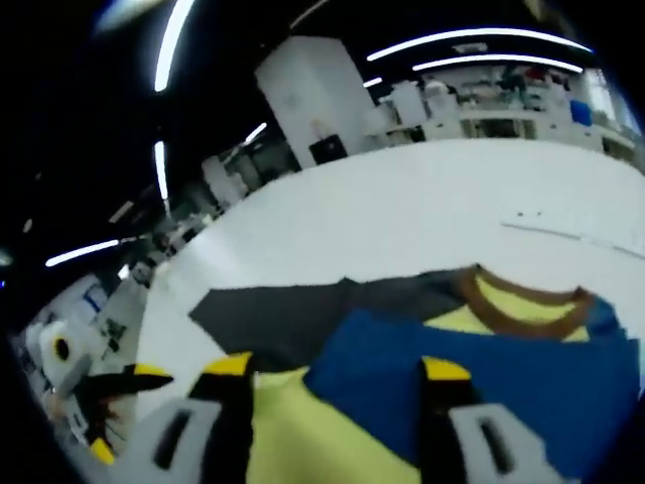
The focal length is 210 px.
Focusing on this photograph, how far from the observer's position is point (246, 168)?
500.0cm

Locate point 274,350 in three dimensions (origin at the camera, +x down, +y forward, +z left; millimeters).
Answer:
(94, 205, 61)

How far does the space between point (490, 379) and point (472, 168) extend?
0.454 metres

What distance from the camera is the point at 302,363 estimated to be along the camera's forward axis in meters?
0.178

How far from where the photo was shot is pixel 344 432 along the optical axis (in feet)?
0.374

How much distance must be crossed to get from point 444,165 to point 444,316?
0.448m

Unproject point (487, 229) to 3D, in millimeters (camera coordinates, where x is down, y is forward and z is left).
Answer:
(-41, 215, -198)

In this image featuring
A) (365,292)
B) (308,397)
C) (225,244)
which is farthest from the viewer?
(225,244)

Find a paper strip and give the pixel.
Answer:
[584,238]

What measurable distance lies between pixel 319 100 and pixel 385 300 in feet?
8.647

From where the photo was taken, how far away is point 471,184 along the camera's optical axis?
1.050ft

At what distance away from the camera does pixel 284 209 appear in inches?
26.50

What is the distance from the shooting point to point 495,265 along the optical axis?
172mm

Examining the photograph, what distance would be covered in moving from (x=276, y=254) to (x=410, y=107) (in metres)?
2.126

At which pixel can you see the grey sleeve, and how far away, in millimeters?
[301,308], 245 millimeters

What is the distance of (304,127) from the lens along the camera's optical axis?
234.4 cm

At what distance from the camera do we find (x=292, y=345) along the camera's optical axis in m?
0.202

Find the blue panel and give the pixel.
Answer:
[515,378]

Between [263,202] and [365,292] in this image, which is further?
[263,202]

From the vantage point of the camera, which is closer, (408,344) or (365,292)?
(408,344)
